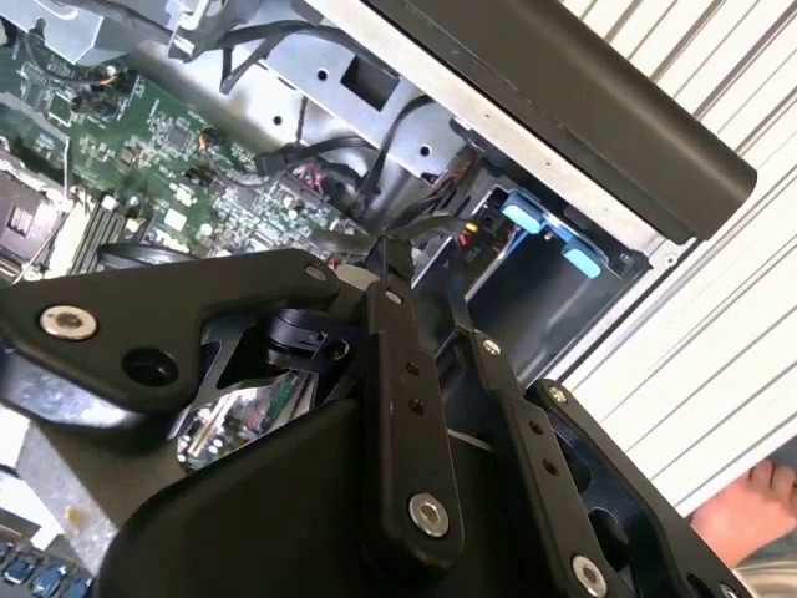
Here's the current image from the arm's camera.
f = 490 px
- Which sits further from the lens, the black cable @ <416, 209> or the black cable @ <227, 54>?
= black cable @ <416, 209>
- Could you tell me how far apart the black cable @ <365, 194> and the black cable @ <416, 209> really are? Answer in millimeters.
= 29
